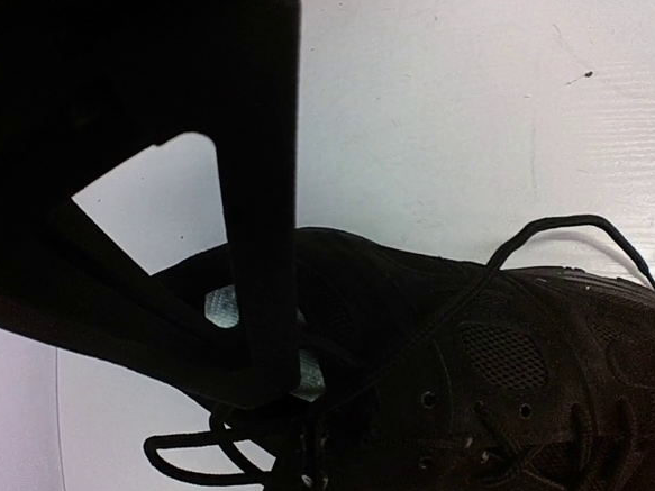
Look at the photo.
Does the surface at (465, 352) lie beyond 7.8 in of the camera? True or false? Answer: false
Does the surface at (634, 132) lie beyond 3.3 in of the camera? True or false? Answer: true
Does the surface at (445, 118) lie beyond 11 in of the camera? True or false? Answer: false
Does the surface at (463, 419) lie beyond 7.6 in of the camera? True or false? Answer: false
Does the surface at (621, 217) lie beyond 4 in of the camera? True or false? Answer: true
